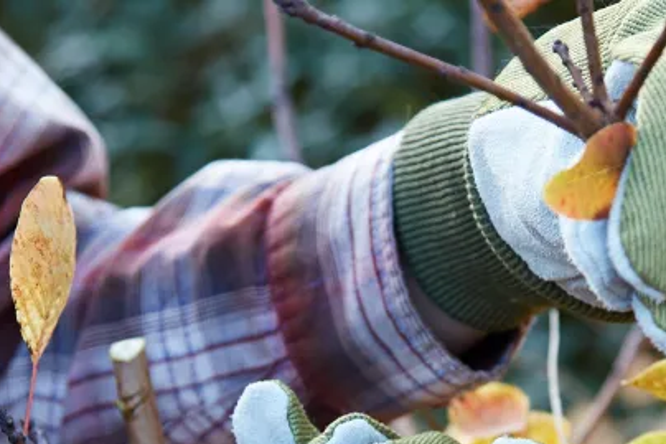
Prompt: At what distance from the camera does the shirt cuff at pixel [361, 297] appear? Use a full sentence.
Response: From the viewpoint of this photo, the shirt cuff at pixel [361, 297] is 0.829 meters away.

Prompt: How far into the scene is point [94, 273], counting from the camera? Use a full sentence.
Response: The depth of point [94, 273] is 0.873 meters.

Prompt: Depth of point [98, 250] from the viewer? Use a full sentence.
Response: The photo places point [98, 250] at a depth of 0.884 meters.

Prompt: From where this photo was taken, how far away is point [127, 273]? Use a full sentence.
Response: The distance between the lens and point [127, 273] is 0.867 meters.

Prompt: Point [4, 121] — depth? Use a full sentence.
Response: From the lens, point [4, 121] is about 0.872 meters away.

